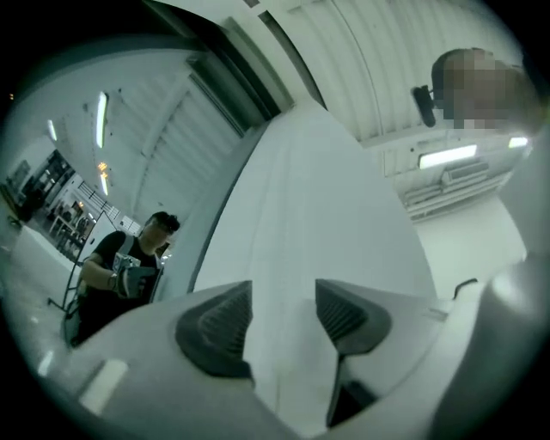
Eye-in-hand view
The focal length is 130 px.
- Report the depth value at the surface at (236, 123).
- From the lens, the surface at (236, 123) is about 86.9 centimetres away.
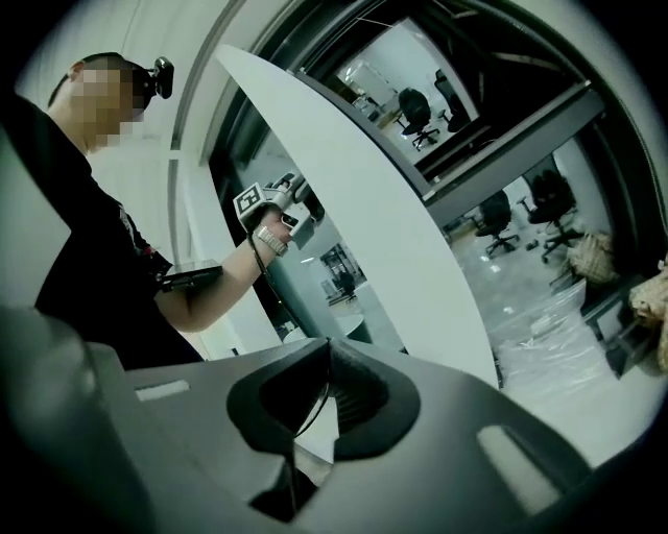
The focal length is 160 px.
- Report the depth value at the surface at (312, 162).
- From the lens, the surface at (312, 162) is about 18.4 centimetres away.
